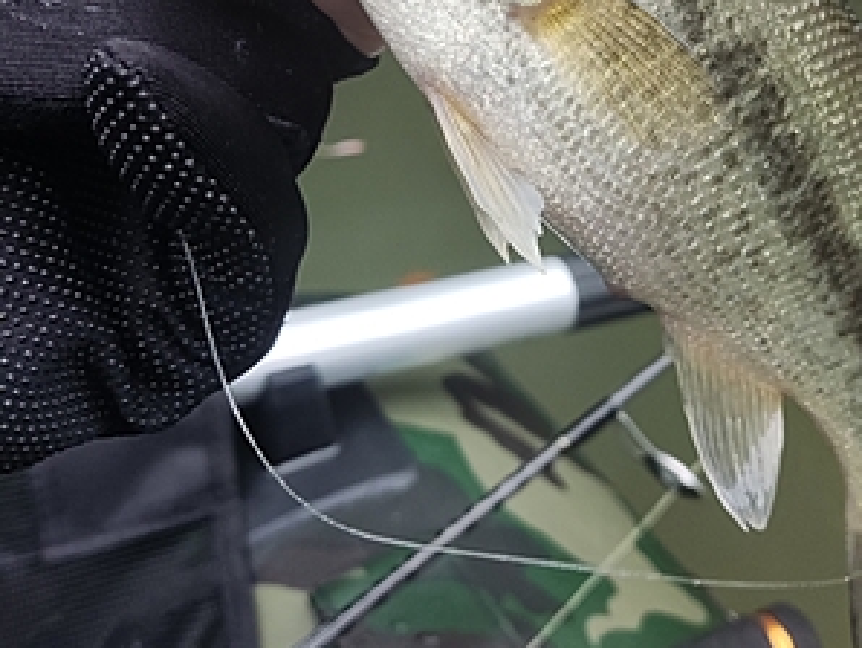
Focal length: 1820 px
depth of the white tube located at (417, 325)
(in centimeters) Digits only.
76.0

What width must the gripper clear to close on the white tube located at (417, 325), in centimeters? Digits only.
3.4

